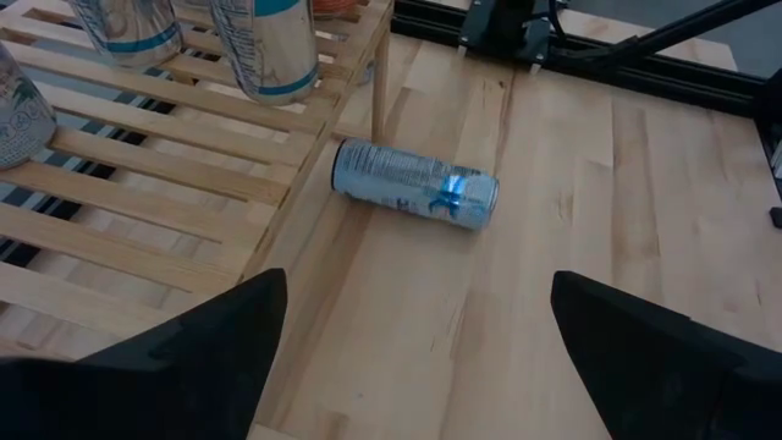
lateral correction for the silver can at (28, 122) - left: 19.3 centimeters
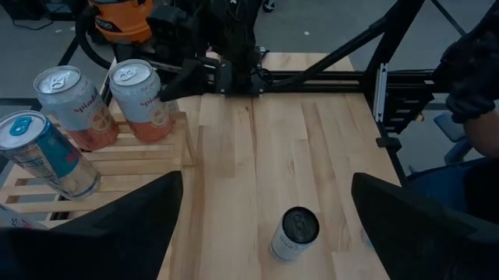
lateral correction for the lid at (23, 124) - left: 24.8 centimeters
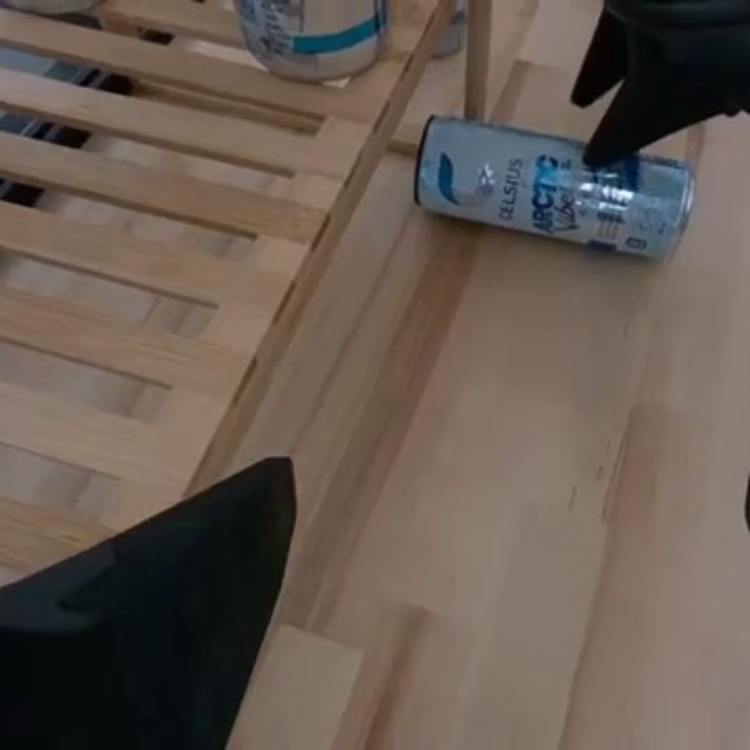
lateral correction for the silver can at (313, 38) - left: 6.3 centimeters
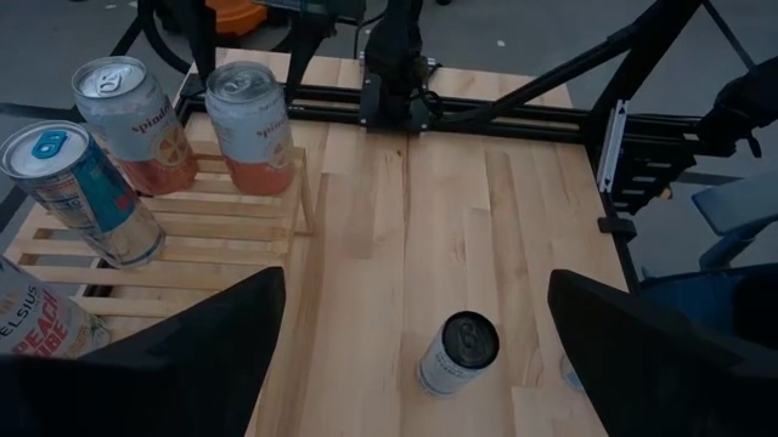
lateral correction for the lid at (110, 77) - left: 23.7 centimeters
